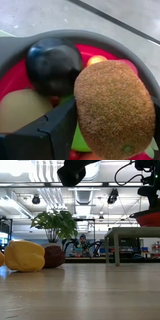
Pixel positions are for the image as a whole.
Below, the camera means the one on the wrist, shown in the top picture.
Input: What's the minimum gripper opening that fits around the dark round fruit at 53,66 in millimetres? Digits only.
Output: 49
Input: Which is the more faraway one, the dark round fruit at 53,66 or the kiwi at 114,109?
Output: dark round fruit
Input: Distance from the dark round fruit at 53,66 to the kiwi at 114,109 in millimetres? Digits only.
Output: 72
